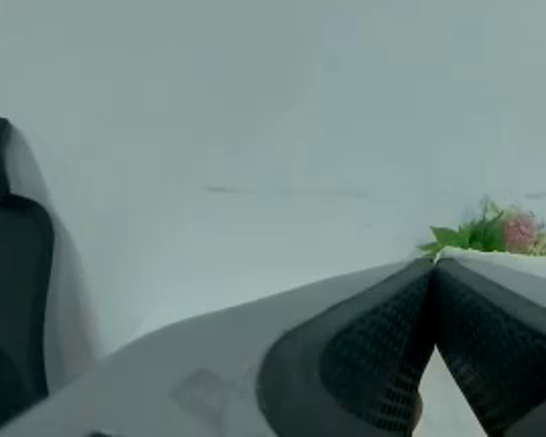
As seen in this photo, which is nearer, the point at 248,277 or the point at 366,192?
the point at 366,192

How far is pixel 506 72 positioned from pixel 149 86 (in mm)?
776

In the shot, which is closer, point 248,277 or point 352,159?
point 352,159

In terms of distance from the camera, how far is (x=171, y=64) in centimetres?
58.1

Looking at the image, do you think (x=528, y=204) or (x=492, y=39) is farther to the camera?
(x=528, y=204)

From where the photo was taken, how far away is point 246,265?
66.4 cm

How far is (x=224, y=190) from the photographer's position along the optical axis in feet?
2.067

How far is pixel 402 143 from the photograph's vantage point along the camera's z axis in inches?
22.48

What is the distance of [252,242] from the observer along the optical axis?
651 millimetres

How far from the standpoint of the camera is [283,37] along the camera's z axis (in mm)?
543

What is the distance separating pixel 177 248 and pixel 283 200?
0.230 metres

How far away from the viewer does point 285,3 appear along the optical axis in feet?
1.722

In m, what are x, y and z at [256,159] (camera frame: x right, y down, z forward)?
(-0.033, -0.108, 0.608)

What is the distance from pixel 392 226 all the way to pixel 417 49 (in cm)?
38.2

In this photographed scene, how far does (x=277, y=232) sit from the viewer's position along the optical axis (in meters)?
0.641

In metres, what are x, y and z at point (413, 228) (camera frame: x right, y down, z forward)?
(0.283, 0.034, 0.617)

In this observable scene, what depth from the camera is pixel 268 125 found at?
1.935ft

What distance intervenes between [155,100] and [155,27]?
141mm

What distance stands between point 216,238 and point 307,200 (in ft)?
0.628

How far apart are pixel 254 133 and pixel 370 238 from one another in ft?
1.013

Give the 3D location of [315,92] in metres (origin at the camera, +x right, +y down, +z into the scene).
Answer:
(0.069, -0.236, 0.564)
